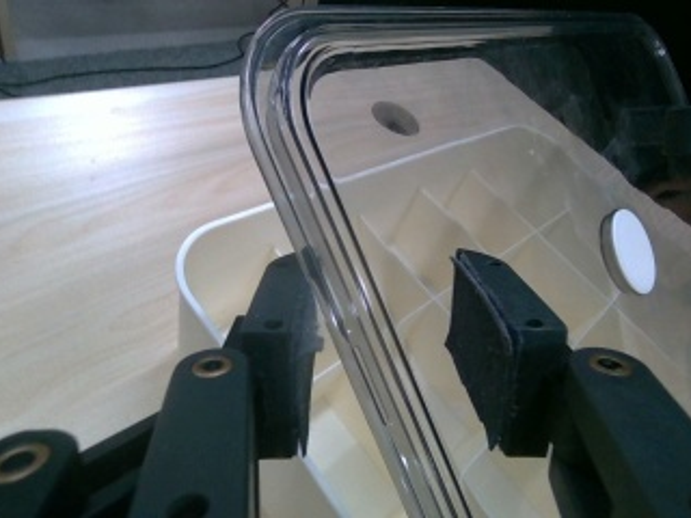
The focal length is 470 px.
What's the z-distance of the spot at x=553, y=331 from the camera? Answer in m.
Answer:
0.073
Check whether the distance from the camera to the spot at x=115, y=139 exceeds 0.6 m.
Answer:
nope
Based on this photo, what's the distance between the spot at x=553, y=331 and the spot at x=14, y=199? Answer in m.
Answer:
0.275
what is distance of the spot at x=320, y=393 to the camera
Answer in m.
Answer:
0.232
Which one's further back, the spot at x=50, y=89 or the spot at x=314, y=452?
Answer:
spot at x=50, y=89
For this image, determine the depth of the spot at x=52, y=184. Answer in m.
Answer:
0.260
